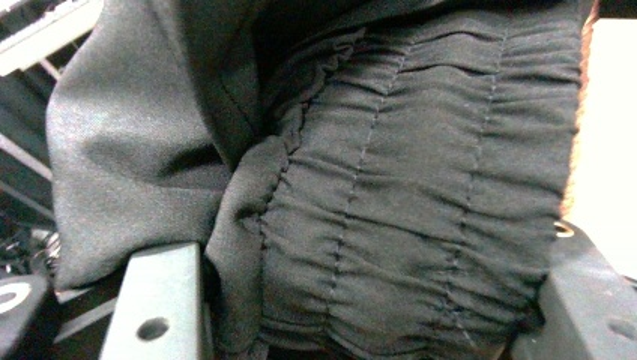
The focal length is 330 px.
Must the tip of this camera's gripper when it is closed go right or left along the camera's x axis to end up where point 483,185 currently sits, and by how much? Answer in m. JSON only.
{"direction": "right", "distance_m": 0.021}

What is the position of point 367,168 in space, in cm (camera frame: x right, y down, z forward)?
(1.0, -0.2, 6.6)

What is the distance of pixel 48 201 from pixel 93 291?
2148 mm

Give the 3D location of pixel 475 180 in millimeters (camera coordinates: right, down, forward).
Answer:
(30, 0, 62)

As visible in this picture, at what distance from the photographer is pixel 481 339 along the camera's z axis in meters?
0.063

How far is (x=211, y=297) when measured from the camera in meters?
0.071

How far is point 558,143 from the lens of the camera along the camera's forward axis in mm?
60

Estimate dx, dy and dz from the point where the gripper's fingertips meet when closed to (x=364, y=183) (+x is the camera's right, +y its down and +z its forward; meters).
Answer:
(-0.001, -0.001, -0.046)

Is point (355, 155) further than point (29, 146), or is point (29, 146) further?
point (29, 146)

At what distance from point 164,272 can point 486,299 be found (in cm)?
6.3

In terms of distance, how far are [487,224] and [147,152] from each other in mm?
71

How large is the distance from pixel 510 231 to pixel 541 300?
0.015 meters

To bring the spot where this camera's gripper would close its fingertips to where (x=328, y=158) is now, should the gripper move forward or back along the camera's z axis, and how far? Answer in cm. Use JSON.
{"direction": "back", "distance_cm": 4.2}

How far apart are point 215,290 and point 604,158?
345 mm

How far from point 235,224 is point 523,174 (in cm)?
5.8

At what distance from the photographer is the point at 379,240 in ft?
0.209

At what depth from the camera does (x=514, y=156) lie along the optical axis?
6.1 cm

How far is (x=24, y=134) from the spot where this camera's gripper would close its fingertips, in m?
2.057

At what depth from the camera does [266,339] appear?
3.00 inches

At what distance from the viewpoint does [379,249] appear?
0.209ft

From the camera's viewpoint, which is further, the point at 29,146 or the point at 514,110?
the point at 29,146

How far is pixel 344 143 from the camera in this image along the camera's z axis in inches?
2.73

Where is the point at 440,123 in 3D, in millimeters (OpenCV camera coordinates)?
(24, -11, 65)

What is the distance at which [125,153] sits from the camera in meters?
0.071
